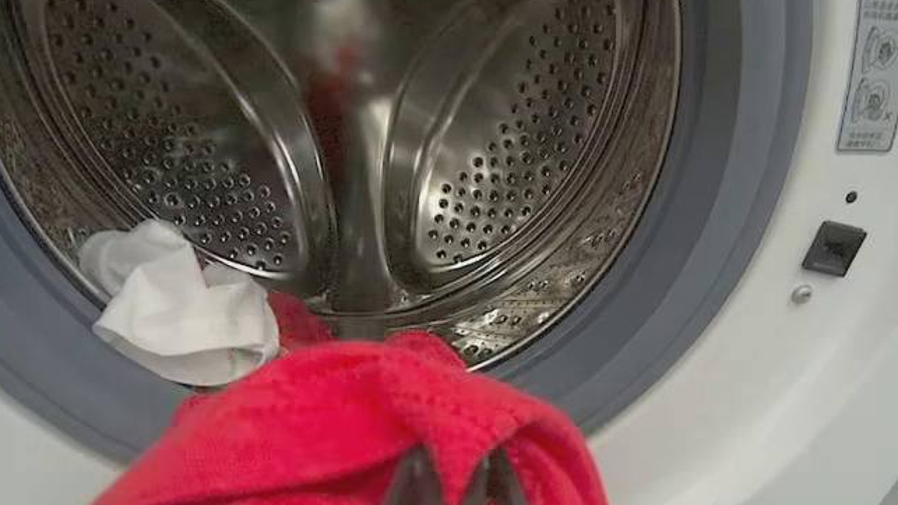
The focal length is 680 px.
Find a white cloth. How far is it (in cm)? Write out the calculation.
Pixel: (185, 318)
Edges: (138, 362), (201, 266)
Size in pixels = sqrt((201 - 138)**2 + (362 - 266)**2) = 115 px
Physical size ~ 5.0 cm
Distance = focal length * physical size / size in pixels = 680 * 5.0 / 115 = 29.6 cm
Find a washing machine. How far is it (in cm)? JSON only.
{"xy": [309, 64], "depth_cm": 47.6}
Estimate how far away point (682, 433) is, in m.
0.311
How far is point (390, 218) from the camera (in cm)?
54.1
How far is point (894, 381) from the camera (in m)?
0.295
